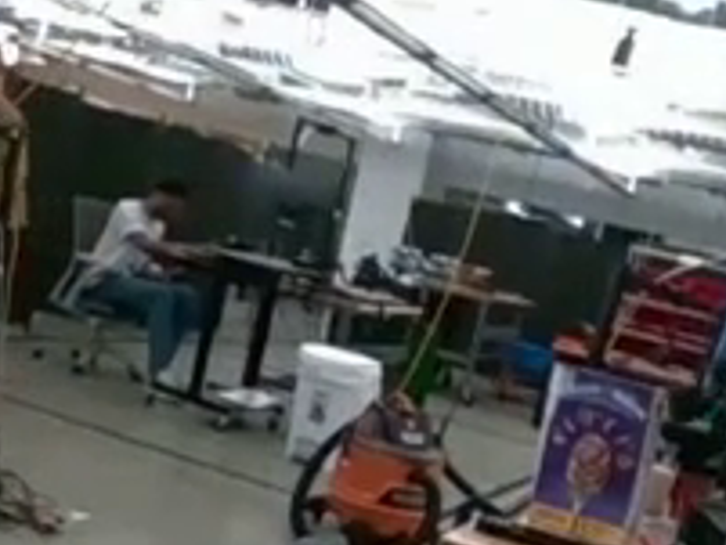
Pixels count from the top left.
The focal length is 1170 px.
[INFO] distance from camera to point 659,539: 212 centimetres
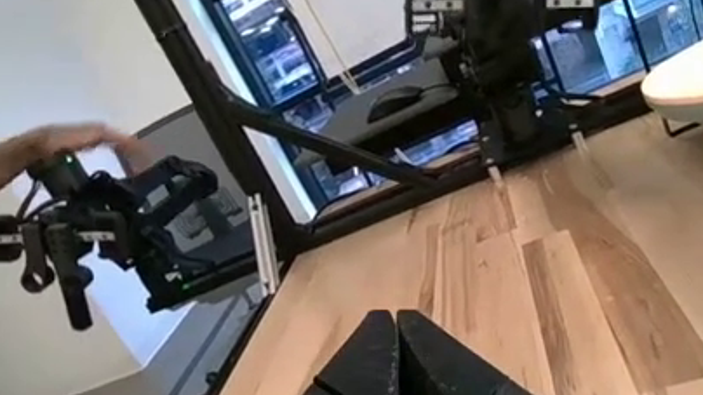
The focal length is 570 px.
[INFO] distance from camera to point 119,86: 323 centimetres
